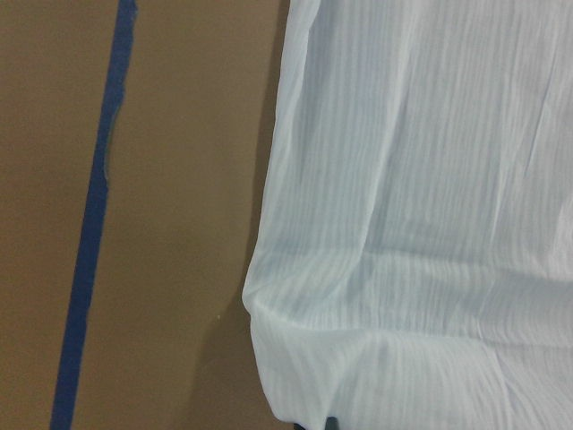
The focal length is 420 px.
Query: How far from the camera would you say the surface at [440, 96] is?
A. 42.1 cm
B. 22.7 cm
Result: B
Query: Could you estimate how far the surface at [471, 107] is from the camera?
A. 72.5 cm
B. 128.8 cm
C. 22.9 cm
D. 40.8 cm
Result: C
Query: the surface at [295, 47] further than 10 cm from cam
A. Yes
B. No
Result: A
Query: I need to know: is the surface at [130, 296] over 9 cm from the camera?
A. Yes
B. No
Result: A
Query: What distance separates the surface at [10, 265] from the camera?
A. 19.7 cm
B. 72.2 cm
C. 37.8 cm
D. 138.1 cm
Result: A
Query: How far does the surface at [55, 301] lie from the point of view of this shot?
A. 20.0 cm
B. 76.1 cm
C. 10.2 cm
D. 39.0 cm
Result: A
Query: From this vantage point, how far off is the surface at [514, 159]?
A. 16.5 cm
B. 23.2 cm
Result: B
